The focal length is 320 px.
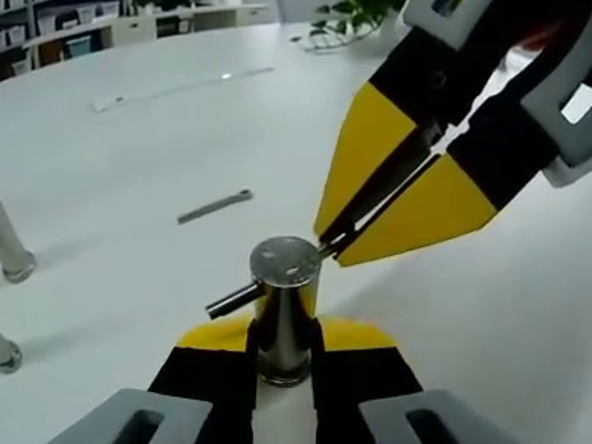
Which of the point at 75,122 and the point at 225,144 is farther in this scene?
the point at 75,122

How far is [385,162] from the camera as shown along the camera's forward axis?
87 millimetres

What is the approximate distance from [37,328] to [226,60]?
56.5cm

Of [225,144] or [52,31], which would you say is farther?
[52,31]

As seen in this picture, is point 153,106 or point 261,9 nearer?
point 153,106

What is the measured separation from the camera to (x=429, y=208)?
0.08 m

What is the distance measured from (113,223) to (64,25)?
4930 millimetres

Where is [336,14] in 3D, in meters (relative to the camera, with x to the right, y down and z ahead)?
(0.104, -0.486, 0.648)

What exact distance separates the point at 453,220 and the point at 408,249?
15 millimetres

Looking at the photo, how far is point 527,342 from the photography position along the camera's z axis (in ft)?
0.43

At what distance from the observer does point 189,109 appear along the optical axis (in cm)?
34.4

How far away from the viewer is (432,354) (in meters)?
0.13

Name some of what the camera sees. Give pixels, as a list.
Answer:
- cotter pin [234, 295]

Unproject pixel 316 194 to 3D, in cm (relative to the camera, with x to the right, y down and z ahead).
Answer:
(1.4, -1.9, 22.4)

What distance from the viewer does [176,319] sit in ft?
0.46

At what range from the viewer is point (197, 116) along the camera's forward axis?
1.070 ft

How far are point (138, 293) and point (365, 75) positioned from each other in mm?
488

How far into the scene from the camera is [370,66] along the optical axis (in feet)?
1.83
